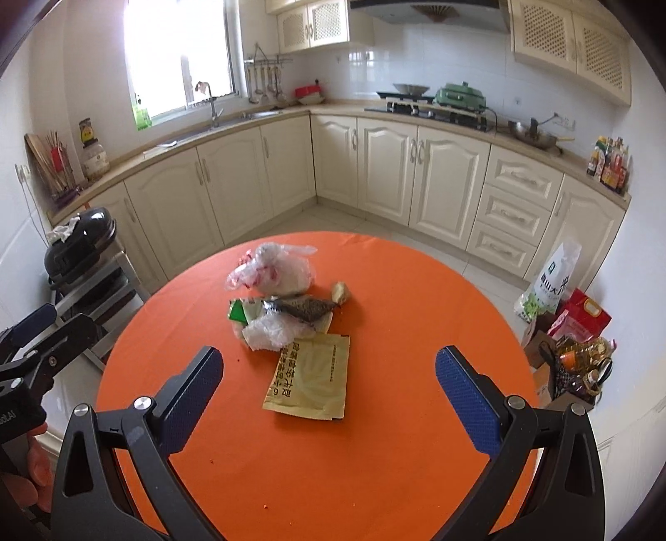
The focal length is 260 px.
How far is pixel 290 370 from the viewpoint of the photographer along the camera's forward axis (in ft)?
0.837

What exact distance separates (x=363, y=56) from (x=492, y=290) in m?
1.990

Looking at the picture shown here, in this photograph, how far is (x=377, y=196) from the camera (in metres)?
1.636

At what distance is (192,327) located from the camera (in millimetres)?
312

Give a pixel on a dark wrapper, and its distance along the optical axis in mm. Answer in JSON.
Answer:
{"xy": [306, 306], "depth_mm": 269}

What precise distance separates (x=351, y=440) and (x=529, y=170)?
1334 mm

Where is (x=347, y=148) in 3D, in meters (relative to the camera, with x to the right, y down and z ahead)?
(0.137, -0.835, 1.566)

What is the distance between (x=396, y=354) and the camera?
0.272 m

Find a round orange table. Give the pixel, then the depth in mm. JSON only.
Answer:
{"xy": [396, 436], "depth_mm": 202}

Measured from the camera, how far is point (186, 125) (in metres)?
1.428

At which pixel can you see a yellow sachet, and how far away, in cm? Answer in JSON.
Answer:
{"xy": [310, 381], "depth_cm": 24.9}

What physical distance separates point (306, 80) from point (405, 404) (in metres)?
2.652

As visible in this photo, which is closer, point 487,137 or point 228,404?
point 228,404

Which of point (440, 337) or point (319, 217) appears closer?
point (440, 337)

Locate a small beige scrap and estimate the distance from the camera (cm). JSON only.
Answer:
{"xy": [340, 291], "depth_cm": 32.7}

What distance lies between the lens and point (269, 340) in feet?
0.766

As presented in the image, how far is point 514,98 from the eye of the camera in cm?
101.3

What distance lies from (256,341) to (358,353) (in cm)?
11.4

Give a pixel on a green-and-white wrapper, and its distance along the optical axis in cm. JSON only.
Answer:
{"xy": [241, 311], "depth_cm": 29.6}

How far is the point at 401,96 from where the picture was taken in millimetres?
1225

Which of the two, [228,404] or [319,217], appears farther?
[319,217]

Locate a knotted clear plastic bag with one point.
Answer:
(272, 270)

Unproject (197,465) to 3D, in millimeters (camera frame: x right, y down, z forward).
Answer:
(-129, 191, 178)
